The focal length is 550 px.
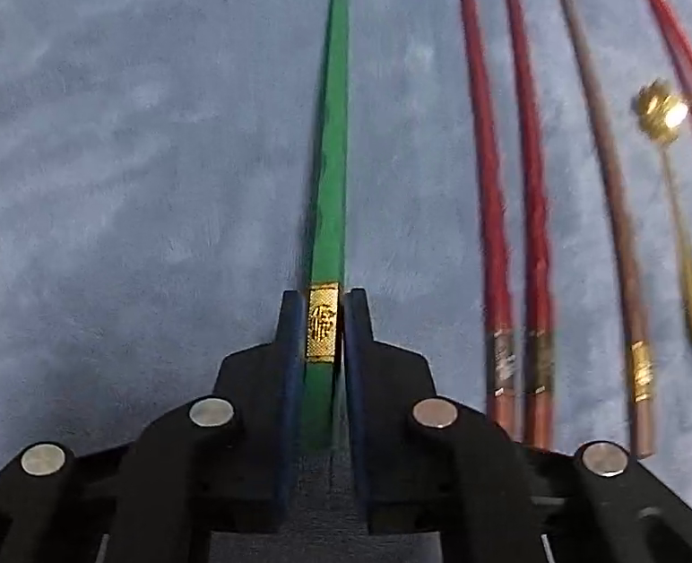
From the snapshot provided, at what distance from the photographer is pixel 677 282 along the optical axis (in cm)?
18.5

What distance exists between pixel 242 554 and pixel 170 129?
0.133 metres

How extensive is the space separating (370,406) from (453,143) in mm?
126

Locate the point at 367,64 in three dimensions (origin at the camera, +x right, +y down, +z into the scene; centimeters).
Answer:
(0.8, -8.0, 19.2)

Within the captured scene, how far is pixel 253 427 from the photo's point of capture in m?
0.080

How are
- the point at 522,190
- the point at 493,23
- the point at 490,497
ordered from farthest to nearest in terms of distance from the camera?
the point at 493,23, the point at 522,190, the point at 490,497

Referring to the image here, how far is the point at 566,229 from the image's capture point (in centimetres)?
18.4

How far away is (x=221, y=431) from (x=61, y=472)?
0.023 m

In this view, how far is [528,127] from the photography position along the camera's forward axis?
192 millimetres

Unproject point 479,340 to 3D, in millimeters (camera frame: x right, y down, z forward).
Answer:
(41, 19, 166)

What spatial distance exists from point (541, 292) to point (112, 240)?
0.443 feet

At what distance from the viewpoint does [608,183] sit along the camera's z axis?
19.2 centimetres

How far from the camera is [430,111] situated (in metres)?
0.190

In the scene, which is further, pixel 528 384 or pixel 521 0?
pixel 521 0

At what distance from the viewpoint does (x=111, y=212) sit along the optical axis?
15.9cm

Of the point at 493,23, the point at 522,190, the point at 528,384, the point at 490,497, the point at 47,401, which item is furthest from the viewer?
the point at 493,23

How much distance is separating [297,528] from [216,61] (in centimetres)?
15.6

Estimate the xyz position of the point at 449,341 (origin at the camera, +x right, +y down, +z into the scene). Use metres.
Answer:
(0.031, 0.019, 0.165)

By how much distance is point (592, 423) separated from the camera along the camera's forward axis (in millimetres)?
163

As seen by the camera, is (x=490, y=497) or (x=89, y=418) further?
(x=89, y=418)

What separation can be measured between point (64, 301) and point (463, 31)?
0.180 meters

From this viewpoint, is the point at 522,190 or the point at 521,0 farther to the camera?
the point at 521,0

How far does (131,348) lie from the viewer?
0.487 feet
